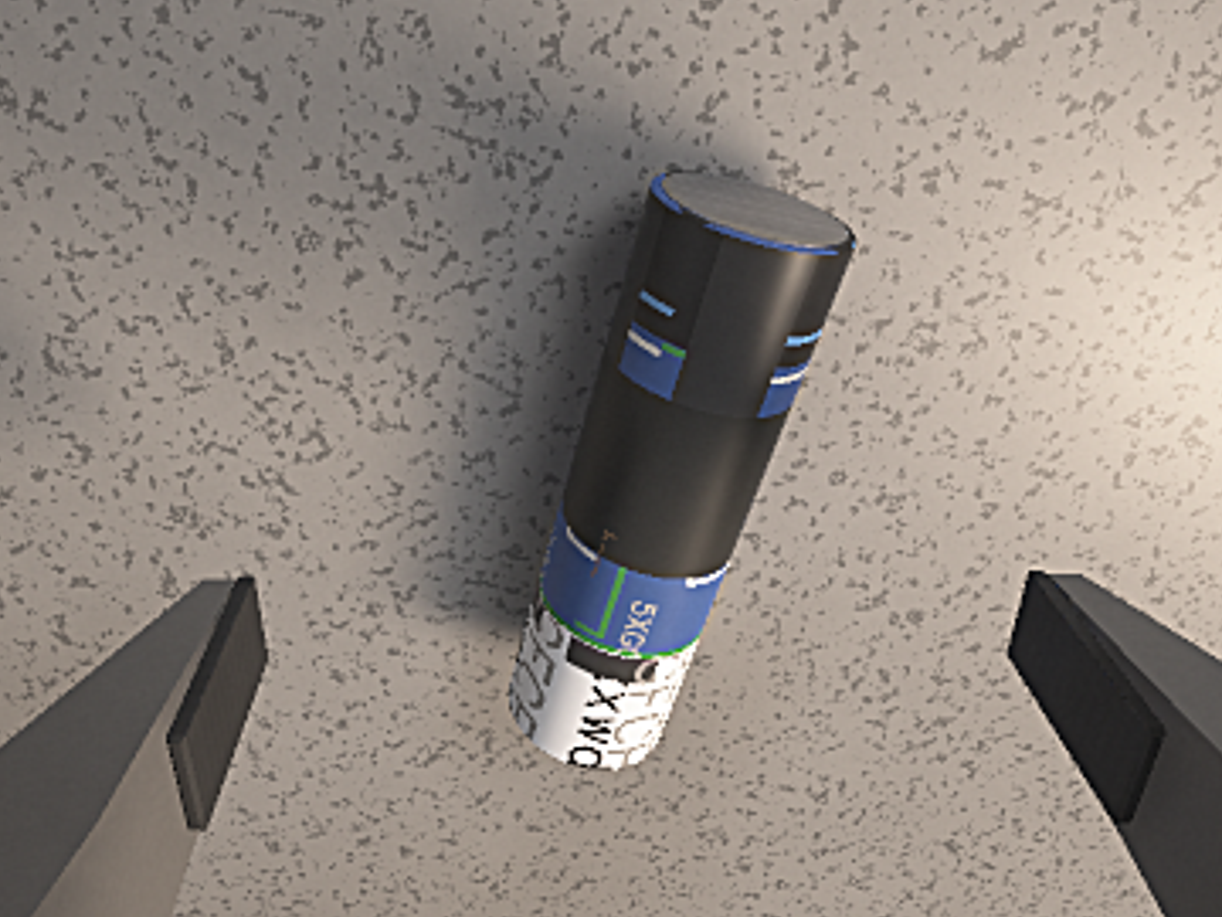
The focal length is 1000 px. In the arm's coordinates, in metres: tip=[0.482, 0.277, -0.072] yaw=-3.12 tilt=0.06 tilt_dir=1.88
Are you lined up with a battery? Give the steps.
Battery: pixel (670, 456)
Going straight down, the gripper lands at: (632, 567)
Offset right in the image ≈ 0.003 m
Offset up in the image ≈ 0.015 m
Image right, in the arm's axes = (cos(yaw), sin(yaw)) = (cos(-3.12), sin(-3.12)) = (-1.000, -0.022)
Image up, in the arm's axes = (-sin(yaw), cos(yaw)) = (0.022, -1.000)
Move = offset right · image right + offset up · image up = 0.003 · (-1.000, -0.022) + 0.015 · (0.022, -1.000) = (-0.003, -0.015) m
Target = tip + move = (0.482, 0.277) + (-0.003, -0.015) = (0.479, 0.262) m
Length of the move = √((-0.003)² + (-0.015)²) = 0.015 m
Lined up (within 0.02 m)? 0.015 < 0.02, so yes
